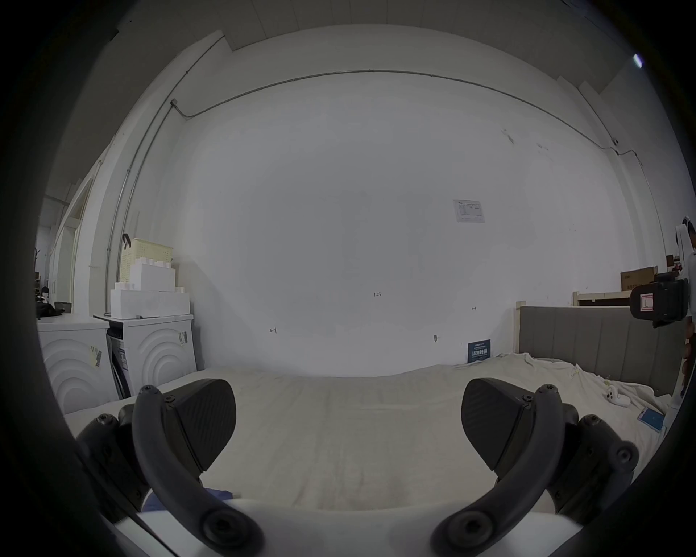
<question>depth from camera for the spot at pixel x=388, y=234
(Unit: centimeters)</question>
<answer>119.1 cm.</answer>
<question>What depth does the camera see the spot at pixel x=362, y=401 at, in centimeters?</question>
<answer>74.8 cm.</answer>
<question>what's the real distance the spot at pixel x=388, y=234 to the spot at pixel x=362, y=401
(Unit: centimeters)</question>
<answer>90.6 cm.</answer>
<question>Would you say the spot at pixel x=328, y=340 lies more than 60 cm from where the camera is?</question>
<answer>Yes.</answer>
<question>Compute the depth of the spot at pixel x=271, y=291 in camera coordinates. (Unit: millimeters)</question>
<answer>1208 mm.</answer>
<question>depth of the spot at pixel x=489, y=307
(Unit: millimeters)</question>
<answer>1108 mm.</answer>
